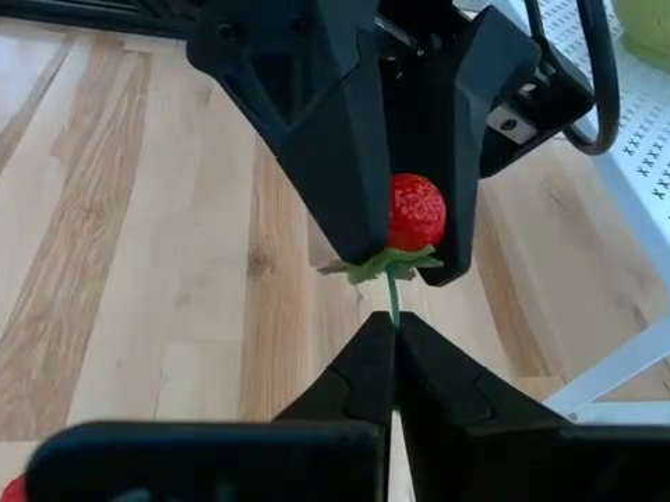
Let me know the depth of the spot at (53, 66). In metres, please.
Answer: 0.42
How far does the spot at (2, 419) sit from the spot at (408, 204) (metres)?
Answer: 0.25
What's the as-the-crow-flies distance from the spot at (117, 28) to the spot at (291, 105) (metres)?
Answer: 0.46
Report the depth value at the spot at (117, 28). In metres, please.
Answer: 0.46
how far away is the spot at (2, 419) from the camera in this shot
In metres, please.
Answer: 0.23
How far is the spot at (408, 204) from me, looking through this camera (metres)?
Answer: 0.10
